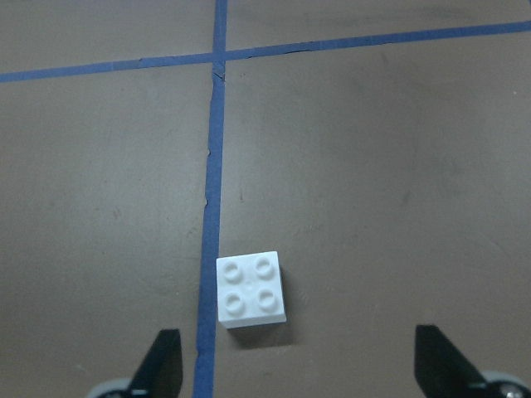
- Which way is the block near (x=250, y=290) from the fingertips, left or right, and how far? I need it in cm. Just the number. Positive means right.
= -2.0
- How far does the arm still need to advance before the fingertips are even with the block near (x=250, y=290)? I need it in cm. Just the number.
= 3.0
